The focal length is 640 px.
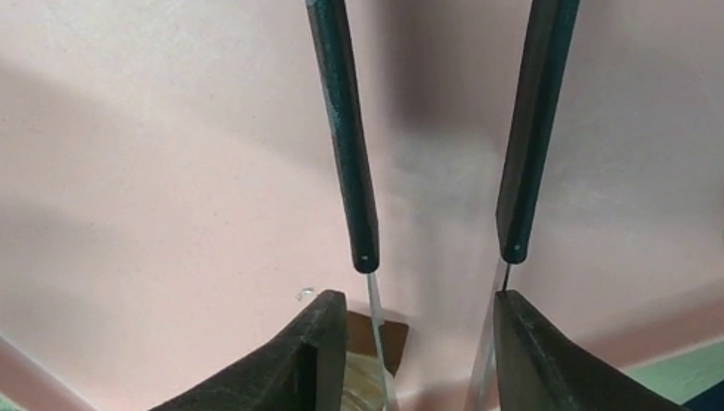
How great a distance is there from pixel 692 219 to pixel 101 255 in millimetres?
165

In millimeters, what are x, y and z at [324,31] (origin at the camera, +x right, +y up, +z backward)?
(-6, 28, -107)

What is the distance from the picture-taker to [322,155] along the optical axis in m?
0.16

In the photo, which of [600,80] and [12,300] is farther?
[12,300]

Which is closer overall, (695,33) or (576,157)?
(695,33)

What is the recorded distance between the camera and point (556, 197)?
6.36 inches

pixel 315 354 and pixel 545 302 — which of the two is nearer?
pixel 315 354

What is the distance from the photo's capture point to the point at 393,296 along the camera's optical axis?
188mm

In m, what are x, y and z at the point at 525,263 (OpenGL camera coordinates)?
(0.046, -0.016, -0.175)

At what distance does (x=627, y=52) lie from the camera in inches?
5.42

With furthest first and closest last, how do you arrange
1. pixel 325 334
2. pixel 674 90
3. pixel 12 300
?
pixel 12 300, pixel 674 90, pixel 325 334

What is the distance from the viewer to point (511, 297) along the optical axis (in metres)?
0.13

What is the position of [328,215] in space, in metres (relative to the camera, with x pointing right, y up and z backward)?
(-0.008, -0.003, -0.174)

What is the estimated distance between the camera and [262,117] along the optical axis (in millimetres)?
159

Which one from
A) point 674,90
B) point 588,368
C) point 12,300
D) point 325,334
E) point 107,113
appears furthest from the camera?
point 12,300

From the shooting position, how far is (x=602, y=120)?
0.15 metres

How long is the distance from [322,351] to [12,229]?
122mm

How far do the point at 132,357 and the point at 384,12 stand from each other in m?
0.14

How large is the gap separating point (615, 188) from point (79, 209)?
143mm

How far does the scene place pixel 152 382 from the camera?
225 mm

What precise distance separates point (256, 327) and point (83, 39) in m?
0.10

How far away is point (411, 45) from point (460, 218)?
4.9 cm

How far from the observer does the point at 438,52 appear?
0.472 feet
